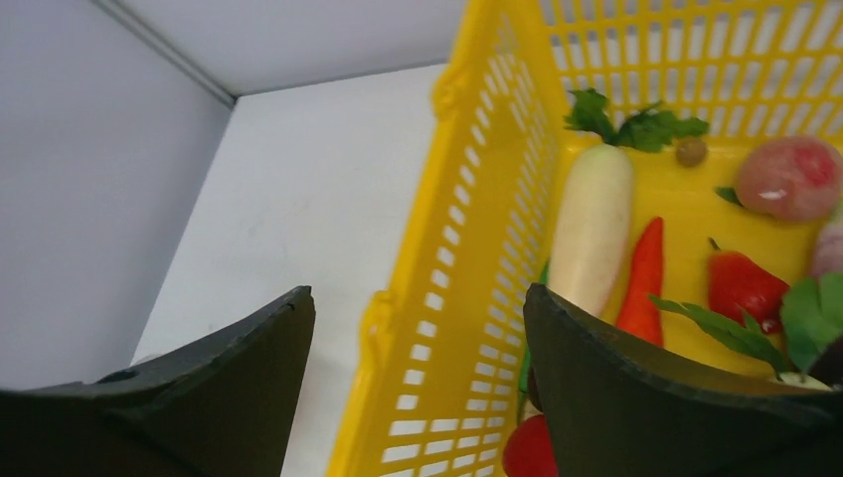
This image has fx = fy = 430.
Relative to the yellow basket at (477, 219), the red pepper at (741, 283) is on the right in the image.
From the white radish at (593, 224), the spot where the red pepper at (741, 283) is lies, in the camera's frame, 9.4 centimeters to the right, 4.9 centimeters down and 5.8 centimeters back.
